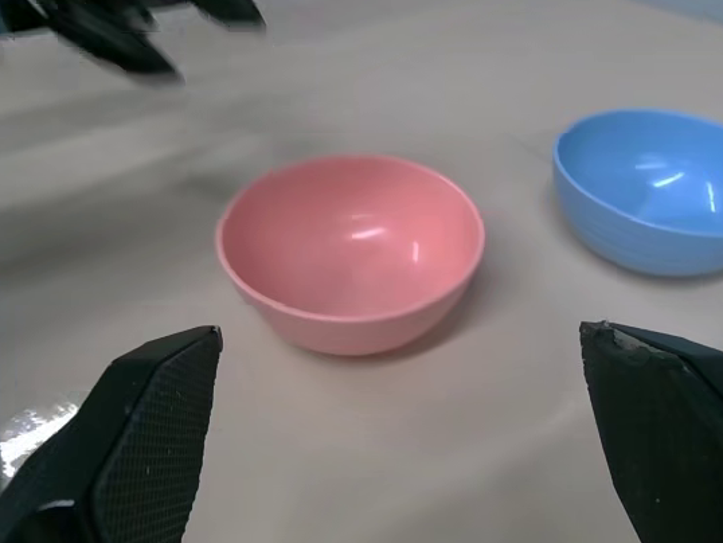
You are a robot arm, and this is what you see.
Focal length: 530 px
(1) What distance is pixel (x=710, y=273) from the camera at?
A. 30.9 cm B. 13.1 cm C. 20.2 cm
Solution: A.
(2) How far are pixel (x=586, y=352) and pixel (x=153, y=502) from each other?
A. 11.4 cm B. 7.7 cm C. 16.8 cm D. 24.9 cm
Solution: B.
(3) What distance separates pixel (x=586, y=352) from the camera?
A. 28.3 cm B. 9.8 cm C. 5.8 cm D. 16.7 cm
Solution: B.
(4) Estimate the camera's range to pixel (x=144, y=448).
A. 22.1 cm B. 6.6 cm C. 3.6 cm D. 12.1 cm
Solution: B.
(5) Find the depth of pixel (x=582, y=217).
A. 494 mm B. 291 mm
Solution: B.
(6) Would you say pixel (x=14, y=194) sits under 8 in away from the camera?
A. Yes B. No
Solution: B.
